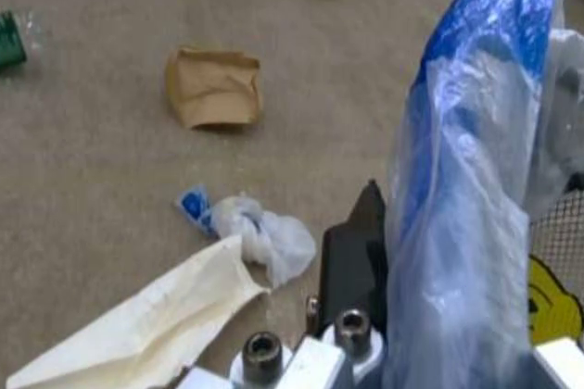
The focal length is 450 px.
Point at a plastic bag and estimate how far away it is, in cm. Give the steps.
Position in the image: (279, 242)
Opposite edges: (243, 254), (280, 216)
Size in the image = sqrt((280 - 243)^2 + (254 - 216)^2) = 53 px
Actual size ≈ 6.5 cm
Distance from the camera = focal length * actual size / size in the image = 450 * 6.5 / 53 = 55.2 cm
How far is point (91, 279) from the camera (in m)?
0.523
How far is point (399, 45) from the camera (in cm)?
122.2
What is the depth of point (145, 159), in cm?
67.0
